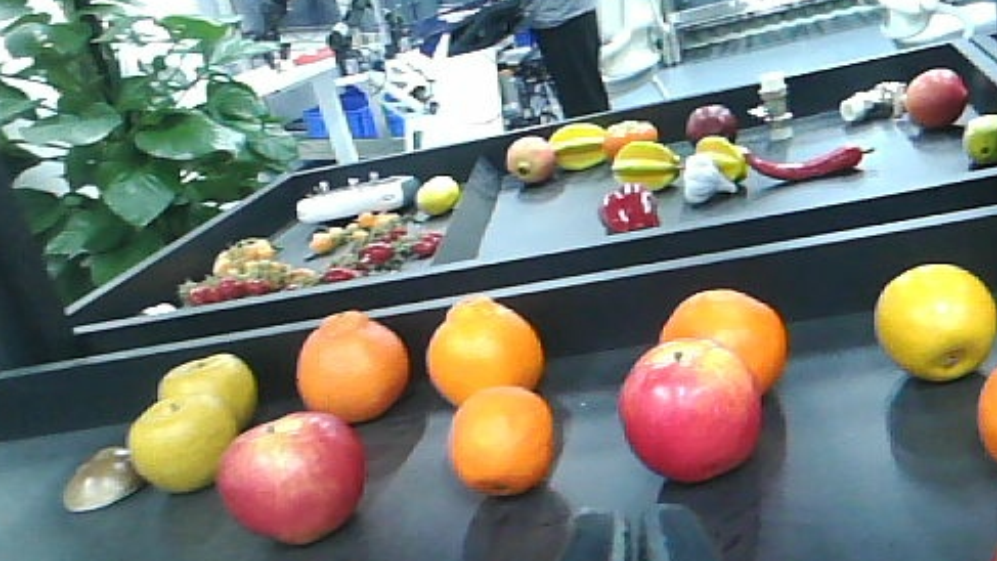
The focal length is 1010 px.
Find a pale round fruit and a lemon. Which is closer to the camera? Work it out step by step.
Pale round fruit: at (177, 439), depth ≈ 81.9 cm
Lemon: at (938, 316), depth ≈ 70.3 cm
Comparison: 70.3 < 81.9
Closer: lemon
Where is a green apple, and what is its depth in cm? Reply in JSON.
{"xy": [987, 132], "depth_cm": 118.6}
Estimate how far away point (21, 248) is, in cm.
106.1
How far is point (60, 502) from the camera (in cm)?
88.6
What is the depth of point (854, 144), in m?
1.410
